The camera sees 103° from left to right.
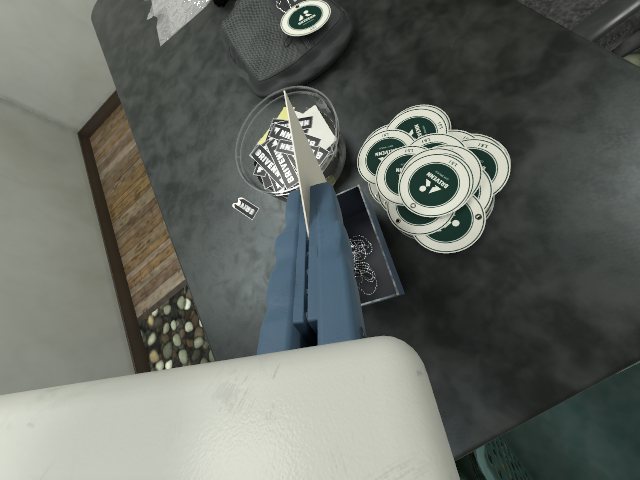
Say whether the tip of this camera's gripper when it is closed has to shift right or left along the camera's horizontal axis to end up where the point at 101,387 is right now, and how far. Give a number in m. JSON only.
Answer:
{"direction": "left", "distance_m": 0.052}

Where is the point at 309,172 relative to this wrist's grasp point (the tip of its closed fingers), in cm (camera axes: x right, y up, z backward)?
(-0.3, 1.7, -0.3)

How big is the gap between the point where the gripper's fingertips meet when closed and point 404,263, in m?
0.242

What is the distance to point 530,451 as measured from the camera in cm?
80.8

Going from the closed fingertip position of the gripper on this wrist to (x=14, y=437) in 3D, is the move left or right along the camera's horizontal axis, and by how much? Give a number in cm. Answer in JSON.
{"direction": "left", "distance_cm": 6.9}

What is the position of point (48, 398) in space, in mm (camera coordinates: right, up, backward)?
(-70, -41, -66)

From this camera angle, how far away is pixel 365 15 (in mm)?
440

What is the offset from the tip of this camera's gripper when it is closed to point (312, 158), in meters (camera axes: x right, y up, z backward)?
(-0.002, 0.032, -0.027)

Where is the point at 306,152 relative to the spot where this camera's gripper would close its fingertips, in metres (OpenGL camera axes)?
(-0.005, 0.030, -0.009)

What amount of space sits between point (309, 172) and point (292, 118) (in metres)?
0.028

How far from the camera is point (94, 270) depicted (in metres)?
1.550

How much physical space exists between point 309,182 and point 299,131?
0.099 ft

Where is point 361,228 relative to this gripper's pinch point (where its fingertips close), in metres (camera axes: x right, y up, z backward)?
(0.063, -0.003, -0.234)

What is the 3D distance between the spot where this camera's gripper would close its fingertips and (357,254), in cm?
23.9

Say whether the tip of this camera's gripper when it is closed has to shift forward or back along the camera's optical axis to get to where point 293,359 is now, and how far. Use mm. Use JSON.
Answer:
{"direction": "back", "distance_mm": 81}

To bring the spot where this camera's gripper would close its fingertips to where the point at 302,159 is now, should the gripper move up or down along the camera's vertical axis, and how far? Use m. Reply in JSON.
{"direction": "up", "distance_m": 0.020}

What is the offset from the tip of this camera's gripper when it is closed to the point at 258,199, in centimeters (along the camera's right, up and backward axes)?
(-10.6, 5.2, -31.7)

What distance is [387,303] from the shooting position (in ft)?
1.116

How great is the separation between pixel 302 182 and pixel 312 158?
5.6 centimetres

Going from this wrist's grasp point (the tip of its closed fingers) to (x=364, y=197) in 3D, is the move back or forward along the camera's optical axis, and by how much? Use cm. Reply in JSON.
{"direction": "forward", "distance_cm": 15.8}
